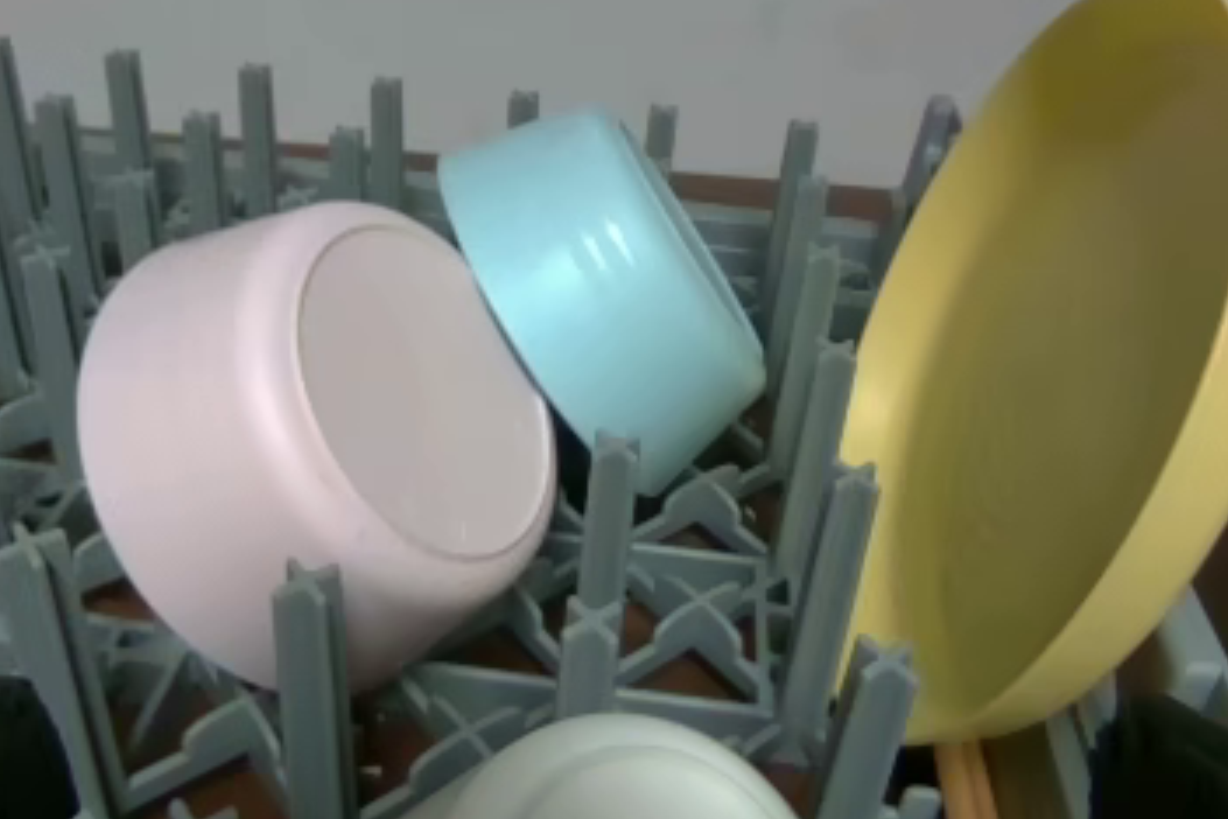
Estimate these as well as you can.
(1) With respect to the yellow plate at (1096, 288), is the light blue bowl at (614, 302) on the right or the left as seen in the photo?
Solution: Left
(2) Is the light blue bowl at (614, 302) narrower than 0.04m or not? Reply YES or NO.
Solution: NO
